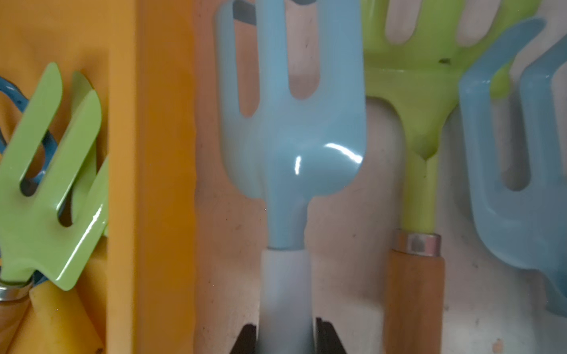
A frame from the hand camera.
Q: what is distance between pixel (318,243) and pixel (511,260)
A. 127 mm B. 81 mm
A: B.
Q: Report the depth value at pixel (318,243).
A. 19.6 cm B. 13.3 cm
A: B.
